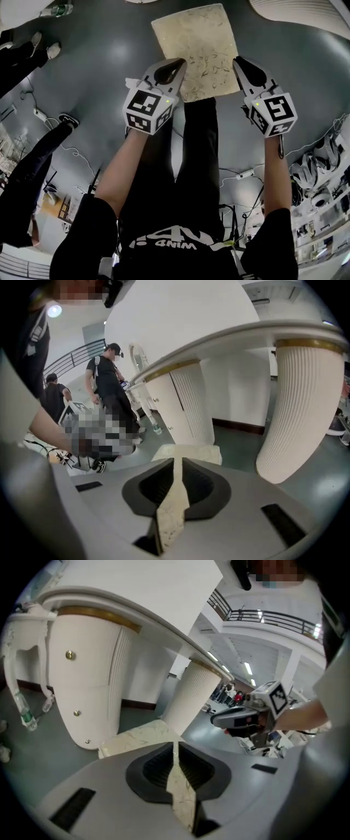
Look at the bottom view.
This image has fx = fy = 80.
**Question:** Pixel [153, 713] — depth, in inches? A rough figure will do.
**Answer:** 40 in.

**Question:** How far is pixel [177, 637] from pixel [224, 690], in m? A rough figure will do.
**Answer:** 5.52 m.

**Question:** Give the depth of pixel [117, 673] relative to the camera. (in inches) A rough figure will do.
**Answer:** 12 in.

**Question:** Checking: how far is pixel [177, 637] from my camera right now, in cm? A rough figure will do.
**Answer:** 25 cm.

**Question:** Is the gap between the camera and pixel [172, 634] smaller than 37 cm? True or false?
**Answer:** True.

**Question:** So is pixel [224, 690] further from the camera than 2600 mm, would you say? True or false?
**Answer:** True.

